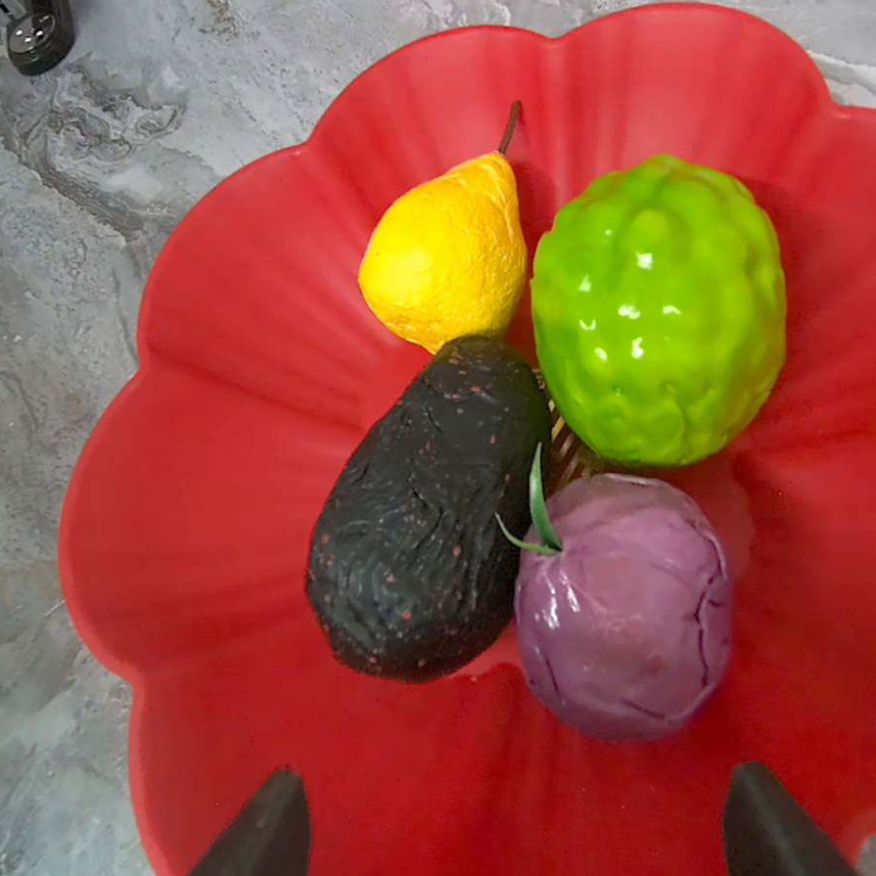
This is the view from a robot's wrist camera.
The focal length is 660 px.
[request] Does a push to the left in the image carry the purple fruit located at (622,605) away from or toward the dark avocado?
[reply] toward
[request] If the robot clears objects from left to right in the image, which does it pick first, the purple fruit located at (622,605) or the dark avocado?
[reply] the dark avocado
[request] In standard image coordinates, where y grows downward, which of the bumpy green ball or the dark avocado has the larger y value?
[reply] the dark avocado
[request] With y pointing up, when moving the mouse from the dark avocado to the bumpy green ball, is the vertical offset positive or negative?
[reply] positive
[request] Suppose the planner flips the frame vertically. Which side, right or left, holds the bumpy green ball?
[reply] right
